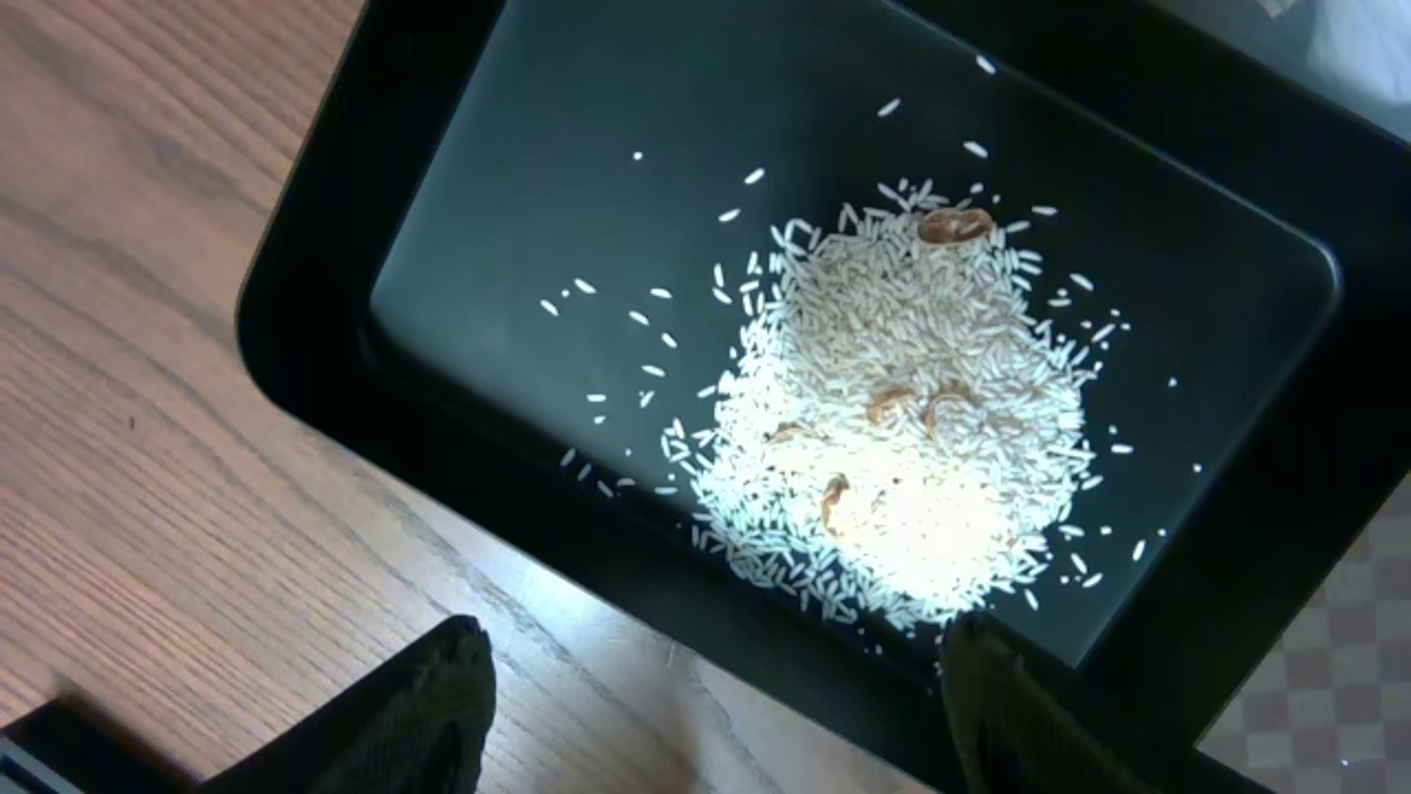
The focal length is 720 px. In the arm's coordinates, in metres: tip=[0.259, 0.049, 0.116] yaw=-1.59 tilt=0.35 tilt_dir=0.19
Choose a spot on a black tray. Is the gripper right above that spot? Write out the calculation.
Black tray: at (1226, 223)
Going straight down, the gripper lands at: (739, 464)
Gap right in the image: about 0.135 m
Gap up in the image: about 0.072 m
Image right, in the arm's axes = (cos(yaw), sin(yaw)) = (cos(-1.59), sin(-1.59)) = (-0.019, -1.000)
Image up, in the arm's axes = (-sin(yaw), cos(yaw)) = (1.000, -0.019)
Move = gap right * image right + gap up * image up = 0.135 * (-0.019, -1.000) + 0.072 * (1.000, -0.019) = (0.069, -0.136) m
Target = tip + move = (0.259, 0.049) + (0.069, -0.136) = (0.328, -0.087) m
Distance to move = sqrt(0.069^2 + (-0.136)^2) = 0.153 m
Lined up (within 0.02 m)? 0.153 >= 0.02, so no
